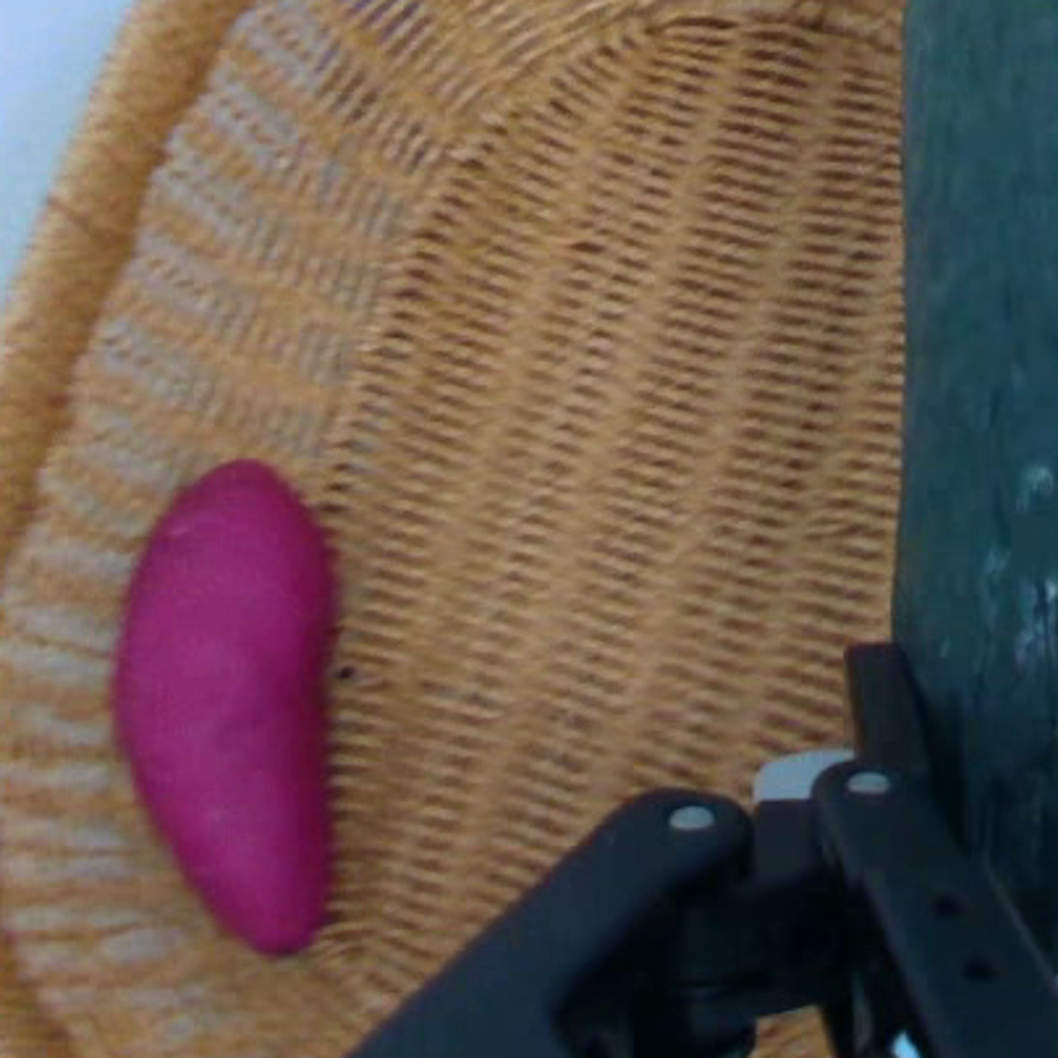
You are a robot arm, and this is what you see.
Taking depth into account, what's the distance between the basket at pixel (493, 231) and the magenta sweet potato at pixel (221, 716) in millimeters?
144 mm
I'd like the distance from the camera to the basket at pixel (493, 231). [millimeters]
416 mm
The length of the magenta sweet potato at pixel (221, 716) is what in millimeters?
105 mm
